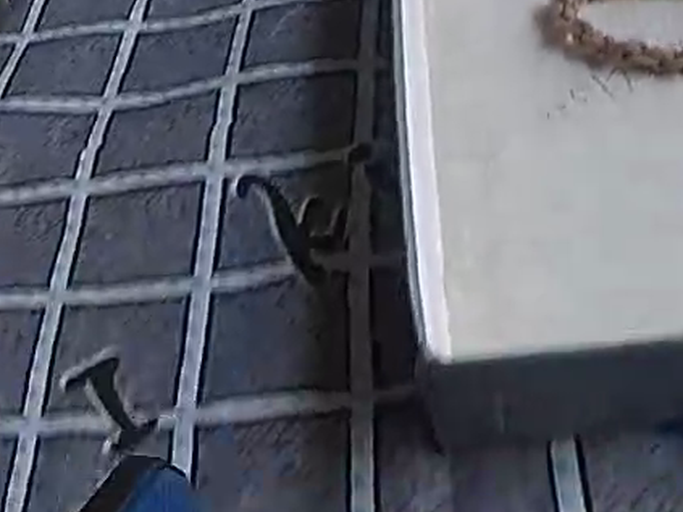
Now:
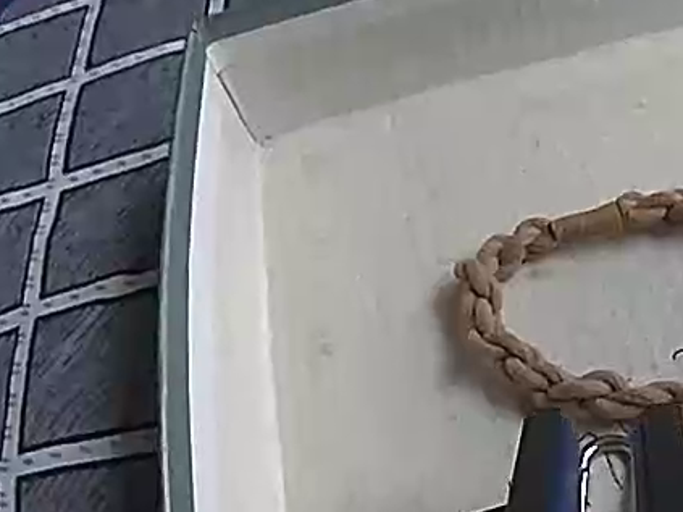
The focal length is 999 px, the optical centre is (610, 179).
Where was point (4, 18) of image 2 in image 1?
out of view
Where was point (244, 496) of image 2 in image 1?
[417, 68]
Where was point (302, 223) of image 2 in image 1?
out of view
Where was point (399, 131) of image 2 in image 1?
out of view
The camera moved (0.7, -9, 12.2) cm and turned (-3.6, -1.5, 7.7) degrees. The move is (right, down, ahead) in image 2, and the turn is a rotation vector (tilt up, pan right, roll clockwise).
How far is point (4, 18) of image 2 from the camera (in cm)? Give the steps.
Match in image 1: out of view, so can't triangulate
Estimated depth ≈ 27.1 cm
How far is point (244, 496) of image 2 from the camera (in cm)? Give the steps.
Match in image 1: (417, 68)
Lens distortion: too large to triangulate
Estimated depth ≈ 14.4 cm
